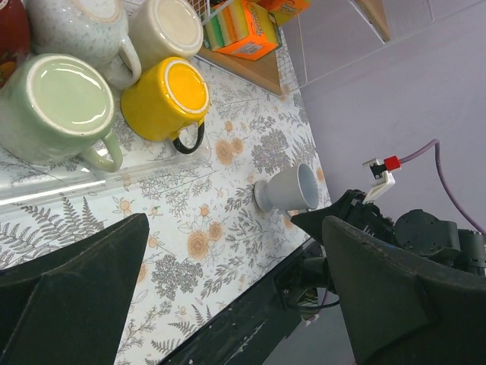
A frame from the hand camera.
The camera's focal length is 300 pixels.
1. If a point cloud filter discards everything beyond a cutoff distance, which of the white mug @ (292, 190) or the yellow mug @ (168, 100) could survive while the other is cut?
The yellow mug.
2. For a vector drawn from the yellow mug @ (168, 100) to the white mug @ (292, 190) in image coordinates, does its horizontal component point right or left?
Right.
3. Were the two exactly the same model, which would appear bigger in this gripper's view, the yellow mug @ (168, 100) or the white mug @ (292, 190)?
The yellow mug.
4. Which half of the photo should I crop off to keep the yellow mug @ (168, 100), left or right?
Right.
